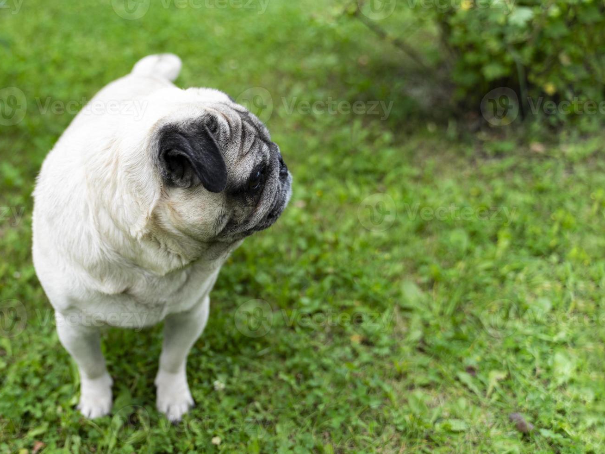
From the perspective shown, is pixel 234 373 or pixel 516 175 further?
pixel 516 175

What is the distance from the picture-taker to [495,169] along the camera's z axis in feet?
16.2

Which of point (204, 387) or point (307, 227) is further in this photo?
point (307, 227)

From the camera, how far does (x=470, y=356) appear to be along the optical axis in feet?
11.4

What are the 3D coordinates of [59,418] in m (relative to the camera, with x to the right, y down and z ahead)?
(-1.36, 1.07, 3.03)

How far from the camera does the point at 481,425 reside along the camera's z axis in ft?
10.2

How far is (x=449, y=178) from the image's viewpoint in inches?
192

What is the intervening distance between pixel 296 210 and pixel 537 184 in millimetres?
2098

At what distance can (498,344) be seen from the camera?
3.56 metres

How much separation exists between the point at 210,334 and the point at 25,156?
2.62 metres

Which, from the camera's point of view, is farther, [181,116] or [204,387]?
[204,387]

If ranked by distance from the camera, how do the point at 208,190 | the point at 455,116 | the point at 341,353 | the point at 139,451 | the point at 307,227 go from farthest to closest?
the point at 455,116
the point at 307,227
the point at 341,353
the point at 139,451
the point at 208,190

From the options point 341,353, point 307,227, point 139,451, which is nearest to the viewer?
point 139,451

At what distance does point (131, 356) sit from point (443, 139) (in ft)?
11.6

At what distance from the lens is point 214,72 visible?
6.07 metres

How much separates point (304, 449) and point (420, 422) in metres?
0.67

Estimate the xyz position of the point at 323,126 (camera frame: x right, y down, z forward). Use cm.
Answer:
(21, -99, 540)

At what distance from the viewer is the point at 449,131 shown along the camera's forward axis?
532 cm

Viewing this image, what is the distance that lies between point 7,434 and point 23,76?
13.3 feet

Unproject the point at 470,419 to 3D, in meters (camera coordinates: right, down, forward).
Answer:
(0.96, 1.10, 3.14)

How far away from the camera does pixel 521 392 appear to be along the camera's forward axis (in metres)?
3.26

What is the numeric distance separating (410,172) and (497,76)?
46.7 inches

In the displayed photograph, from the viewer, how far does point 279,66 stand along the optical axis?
626cm
